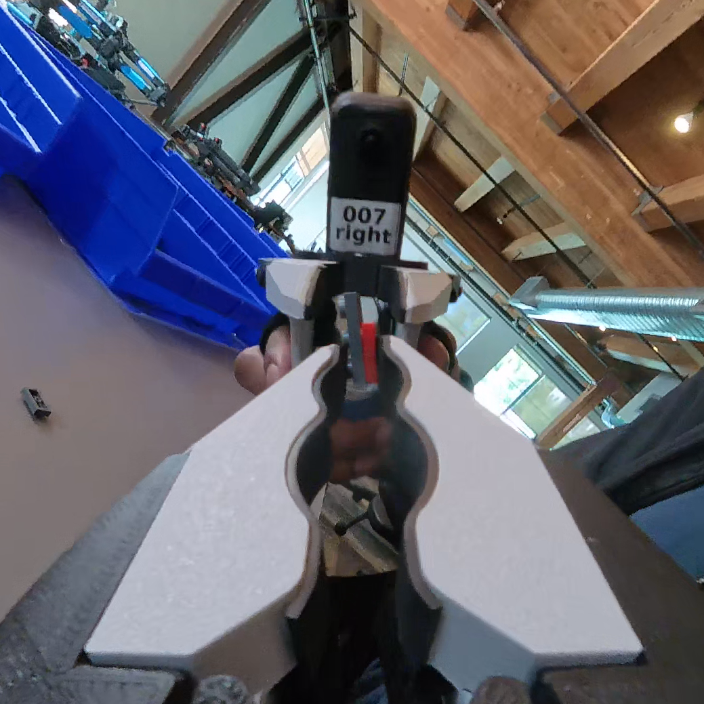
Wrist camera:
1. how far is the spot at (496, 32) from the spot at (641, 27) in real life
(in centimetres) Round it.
approx. 183 cm
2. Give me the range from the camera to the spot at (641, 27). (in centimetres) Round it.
approx. 335 cm
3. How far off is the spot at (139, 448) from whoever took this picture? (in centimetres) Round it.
approx. 30 cm
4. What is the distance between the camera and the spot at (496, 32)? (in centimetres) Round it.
approx. 493 cm
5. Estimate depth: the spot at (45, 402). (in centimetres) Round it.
approx. 27 cm
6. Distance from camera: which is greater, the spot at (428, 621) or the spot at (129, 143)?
the spot at (129, 143)
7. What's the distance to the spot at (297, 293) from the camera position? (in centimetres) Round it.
approx. 18 cm
